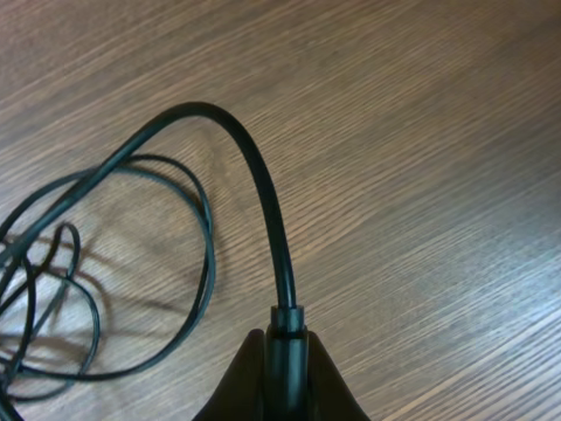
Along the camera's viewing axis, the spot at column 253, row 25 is 9.1 inches out.
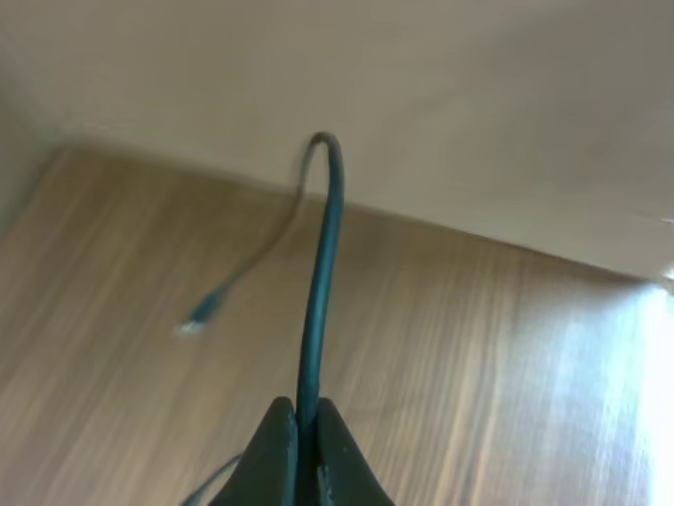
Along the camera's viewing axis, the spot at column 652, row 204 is 15.5 inches out.
